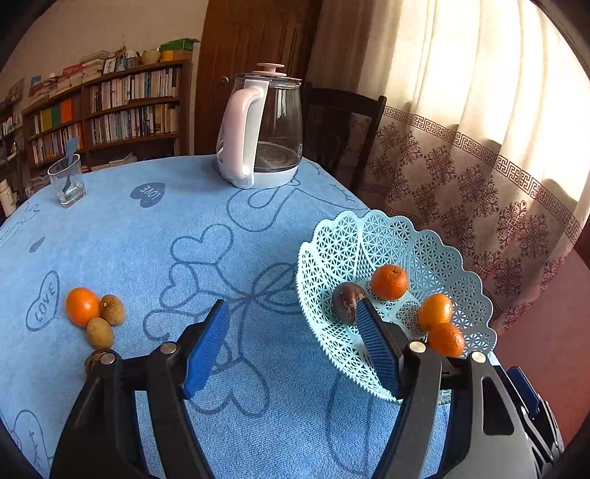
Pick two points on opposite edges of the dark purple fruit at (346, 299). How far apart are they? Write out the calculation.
Physical size ≈ 3.5 cm
Endpoints: (338, 319), (354, 283)
Apparent size = √((354 - 338)² + (319 - 283)²) = 39 px
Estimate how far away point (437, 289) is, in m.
0.229
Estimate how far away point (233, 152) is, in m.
0.271
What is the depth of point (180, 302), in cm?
18.5
